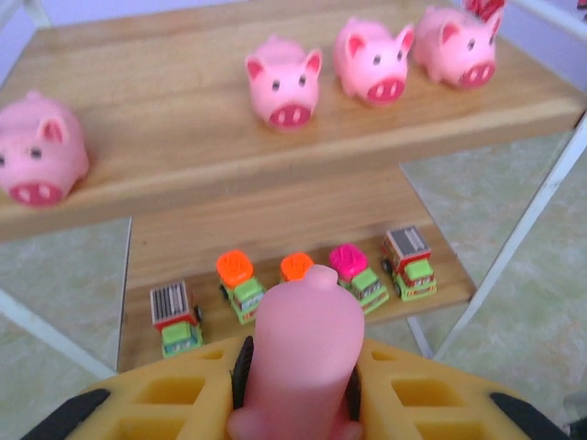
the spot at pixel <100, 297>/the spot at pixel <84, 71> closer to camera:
spot at pixel <84, 71>
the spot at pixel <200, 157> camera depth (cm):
15.3
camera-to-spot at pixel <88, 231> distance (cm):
57.2
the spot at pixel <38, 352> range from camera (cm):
44.6
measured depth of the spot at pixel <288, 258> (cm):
28.4
